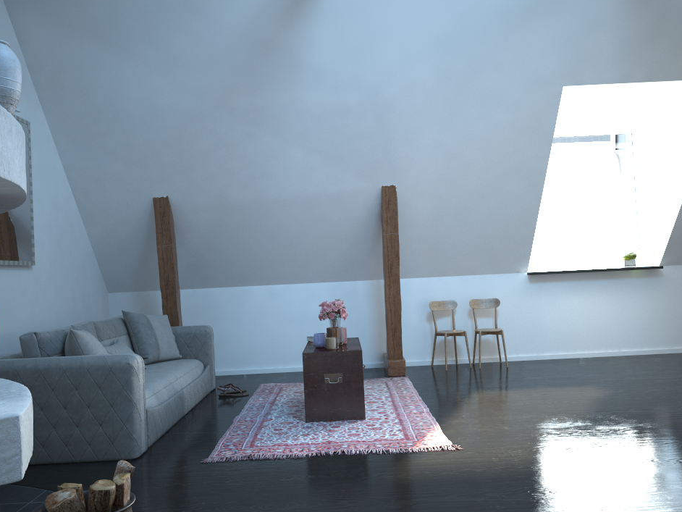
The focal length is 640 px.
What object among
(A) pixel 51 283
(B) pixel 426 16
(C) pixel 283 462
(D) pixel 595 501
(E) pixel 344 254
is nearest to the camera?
(D) pixel 595 501

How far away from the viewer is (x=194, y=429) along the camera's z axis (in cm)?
448

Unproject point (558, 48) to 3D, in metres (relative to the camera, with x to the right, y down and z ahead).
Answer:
(1.84, -1.75, 5.42)

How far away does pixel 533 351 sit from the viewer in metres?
6.97

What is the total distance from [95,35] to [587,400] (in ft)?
15.8

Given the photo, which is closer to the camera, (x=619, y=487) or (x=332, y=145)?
(x=619, y=487)

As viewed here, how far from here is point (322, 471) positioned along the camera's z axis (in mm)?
3379

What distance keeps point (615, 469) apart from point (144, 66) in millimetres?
4591

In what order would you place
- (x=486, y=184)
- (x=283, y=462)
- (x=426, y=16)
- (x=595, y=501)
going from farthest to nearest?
(x=486, y=184)
(x=426, y=16)
(x=283, y=462)
(x=595, y=501)

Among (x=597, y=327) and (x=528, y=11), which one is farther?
(x=597, y=327)

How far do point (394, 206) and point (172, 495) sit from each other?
379cm

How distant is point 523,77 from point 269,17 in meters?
2.23

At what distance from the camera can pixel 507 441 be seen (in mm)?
3790

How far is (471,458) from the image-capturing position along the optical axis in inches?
137

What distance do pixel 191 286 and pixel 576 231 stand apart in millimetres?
18571

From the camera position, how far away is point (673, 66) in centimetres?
556

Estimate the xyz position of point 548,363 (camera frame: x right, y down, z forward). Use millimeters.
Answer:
(2163, 1118, 6696)

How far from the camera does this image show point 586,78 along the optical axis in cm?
560

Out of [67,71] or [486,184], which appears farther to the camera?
[486,184]

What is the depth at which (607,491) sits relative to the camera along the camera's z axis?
114 inches

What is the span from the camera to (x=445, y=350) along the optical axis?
6547mm

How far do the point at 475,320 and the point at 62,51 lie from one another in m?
4.67

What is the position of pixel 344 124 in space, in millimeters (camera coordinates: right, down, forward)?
(29, -1185, 5806)
